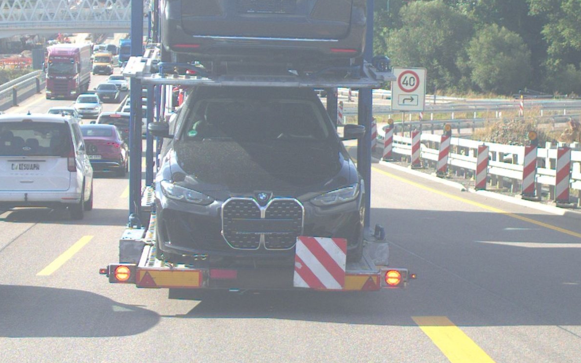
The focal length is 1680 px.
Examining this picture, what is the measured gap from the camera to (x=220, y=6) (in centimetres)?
1449

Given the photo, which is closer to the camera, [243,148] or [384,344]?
[384,344]

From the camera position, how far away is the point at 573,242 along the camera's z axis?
24.3m

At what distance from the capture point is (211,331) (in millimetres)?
13281

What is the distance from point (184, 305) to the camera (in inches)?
572

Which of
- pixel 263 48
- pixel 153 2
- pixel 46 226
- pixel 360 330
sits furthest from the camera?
pixel 46 226

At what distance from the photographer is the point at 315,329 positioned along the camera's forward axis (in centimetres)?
1364

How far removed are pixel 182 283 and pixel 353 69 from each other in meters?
2.56

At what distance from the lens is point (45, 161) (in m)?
27.7

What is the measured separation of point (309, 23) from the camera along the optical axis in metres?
14.6

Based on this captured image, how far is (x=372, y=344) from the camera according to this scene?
1269 centimetres

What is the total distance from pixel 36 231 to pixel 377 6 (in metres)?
11.9

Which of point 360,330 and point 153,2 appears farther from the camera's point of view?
point 153,2

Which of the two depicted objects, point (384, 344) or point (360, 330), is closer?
point (384, 344)

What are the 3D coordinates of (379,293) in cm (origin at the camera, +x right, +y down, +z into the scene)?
(74, 94, 1417)

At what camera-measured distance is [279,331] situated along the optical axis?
44.0 ft

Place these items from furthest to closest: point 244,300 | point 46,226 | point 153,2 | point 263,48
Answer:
point 46,226, point 153,2, point 244,300, point 263,48

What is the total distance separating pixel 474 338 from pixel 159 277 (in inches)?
109

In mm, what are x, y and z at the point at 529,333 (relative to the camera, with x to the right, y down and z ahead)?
(1884, 1189, 13342)

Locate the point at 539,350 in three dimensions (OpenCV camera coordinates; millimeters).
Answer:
(1795, 1212, 12172)

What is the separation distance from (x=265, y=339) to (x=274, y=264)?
2.91 metres

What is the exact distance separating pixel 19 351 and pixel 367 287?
133 inches

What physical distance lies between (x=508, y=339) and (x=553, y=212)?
784 inches
